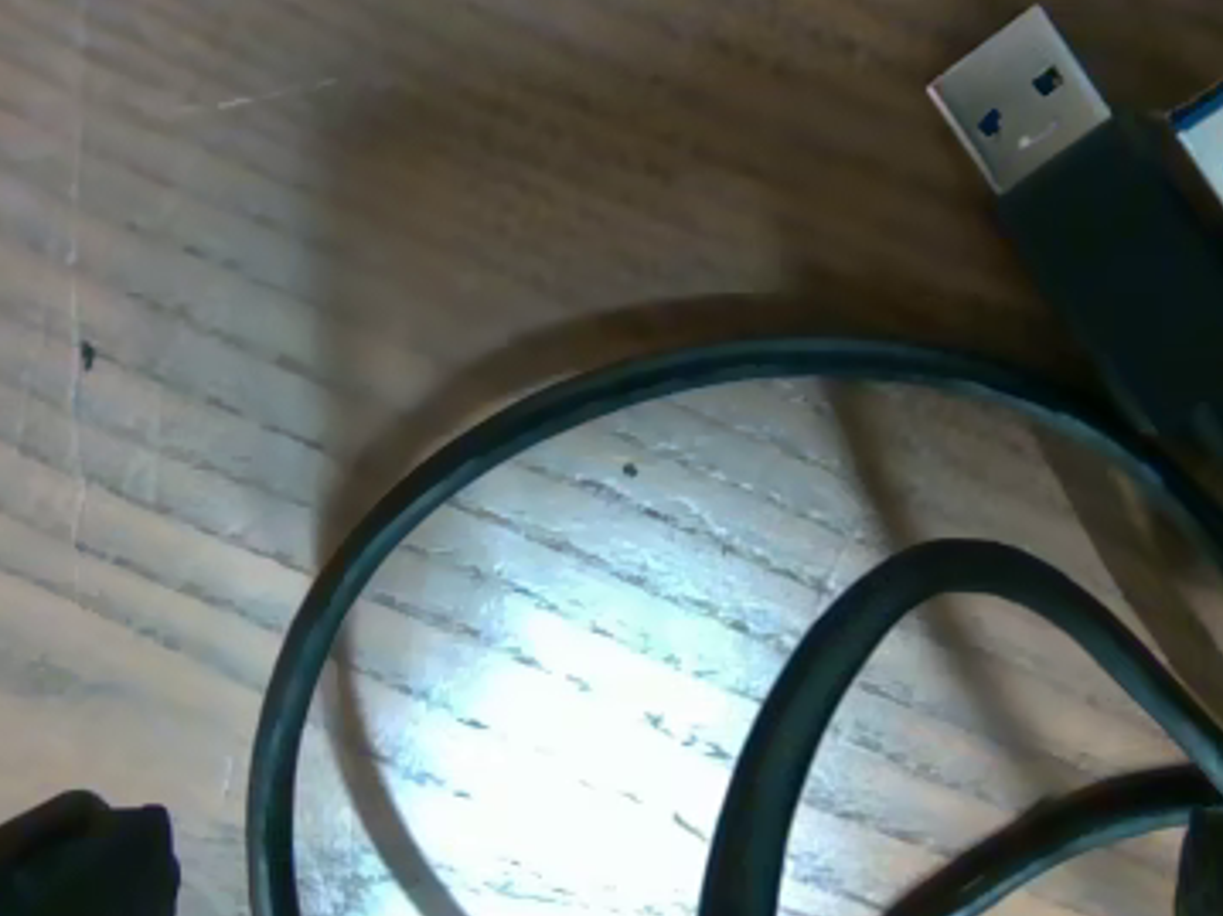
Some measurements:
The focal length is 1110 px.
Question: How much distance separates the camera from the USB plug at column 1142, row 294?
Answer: 0.103 meters

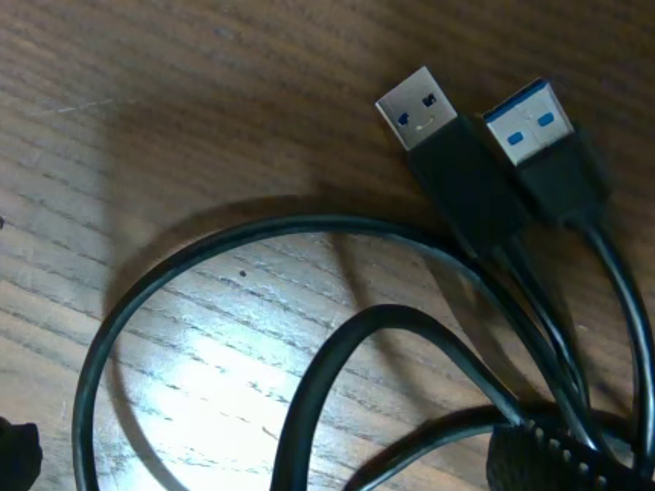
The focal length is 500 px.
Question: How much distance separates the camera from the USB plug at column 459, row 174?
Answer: 0.102 meters

